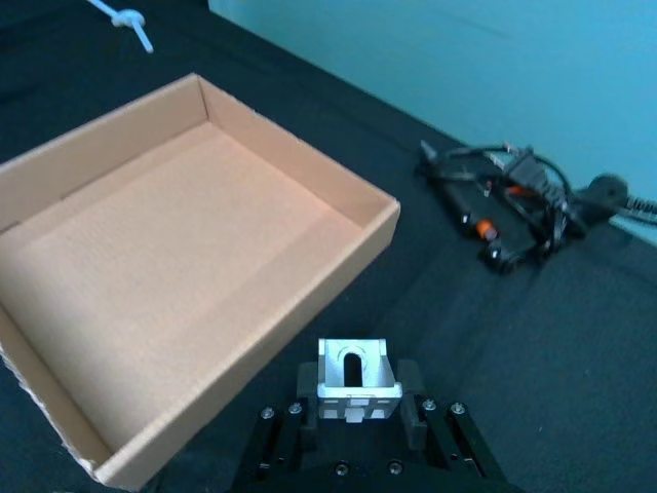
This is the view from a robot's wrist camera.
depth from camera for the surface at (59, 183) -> It's 28.0 cm away.
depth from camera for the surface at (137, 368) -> It's 22.1 cm away.
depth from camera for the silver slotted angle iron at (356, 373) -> It's 16.9 cm away.
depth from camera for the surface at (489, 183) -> It's 28.2 cm away.
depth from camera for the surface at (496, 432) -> It's 21.2 cm away.
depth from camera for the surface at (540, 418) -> It's 21.7 cm away.
